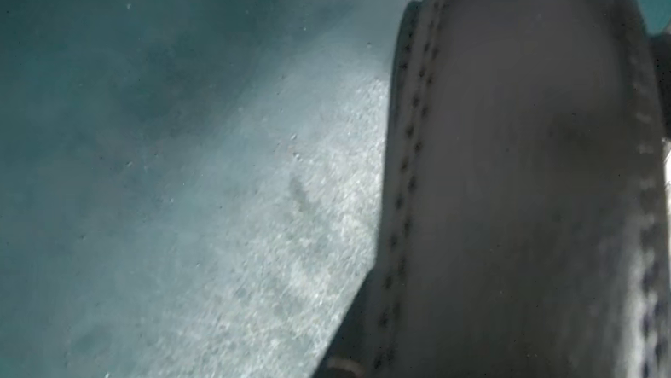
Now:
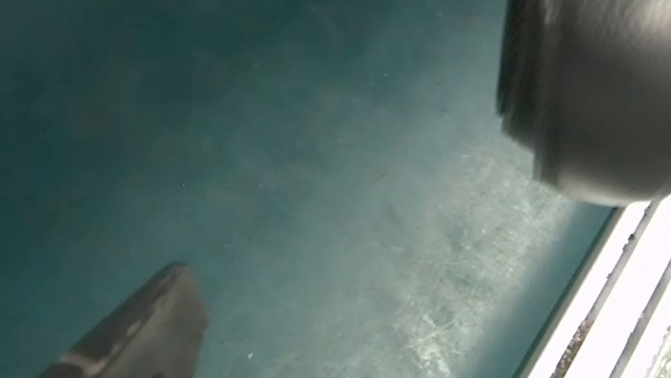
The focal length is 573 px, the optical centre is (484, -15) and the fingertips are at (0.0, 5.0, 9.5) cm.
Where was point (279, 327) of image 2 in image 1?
[146, 339]
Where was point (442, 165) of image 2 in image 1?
[367, 140]
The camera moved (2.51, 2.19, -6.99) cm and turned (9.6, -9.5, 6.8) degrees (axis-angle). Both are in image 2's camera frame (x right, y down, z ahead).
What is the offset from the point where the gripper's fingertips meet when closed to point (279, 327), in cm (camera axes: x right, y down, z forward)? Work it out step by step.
Same point in image 1: (146, 339)
Lens distortion: small
With the camera's turn undone = (146, 339) rotated by (-9.6, 9.5, -6.8) degrees = (280, 488)
Shift in y = 488 - 327 = 161 px
Pixels from centre = 488 - (-15) = 503 px
Depth = (focal length * move down - pixels from centre * move ahead) / shift = (573 * 2.19 - 503 * (-6.99)) / 161 = (1254.87 - (-3515.97)) / 161 = 4770.84 / 161 = 29.6 cm
Right of the camera ~ -10.6 cm
Down from the camera ~ 16.6 cm
From the fingertips = (right, down, depth) - fingertips = (-10.6, 16.6, 29.6) - (0.0, 5.0, 9.5) = (-10.6, 11.6, 20.1) cm
Between the fingers? no
